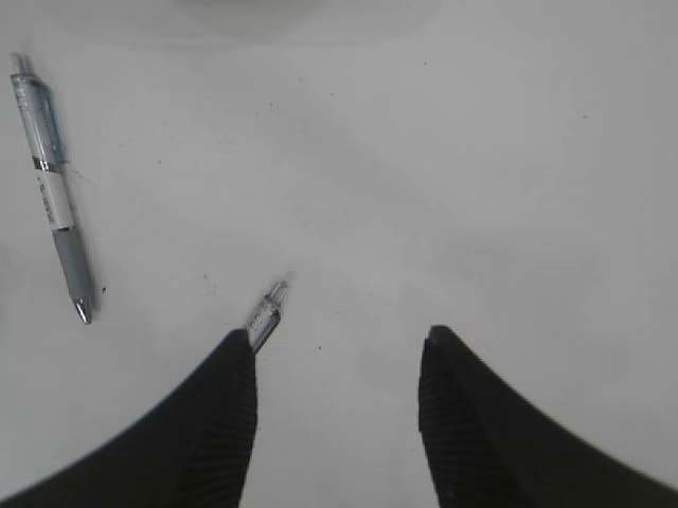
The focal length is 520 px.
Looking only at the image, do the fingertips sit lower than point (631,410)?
No.
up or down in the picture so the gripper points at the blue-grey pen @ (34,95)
Up.
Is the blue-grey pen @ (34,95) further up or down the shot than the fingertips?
Up.
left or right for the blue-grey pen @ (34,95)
Left.
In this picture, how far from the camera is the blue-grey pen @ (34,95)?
10.9 inches.
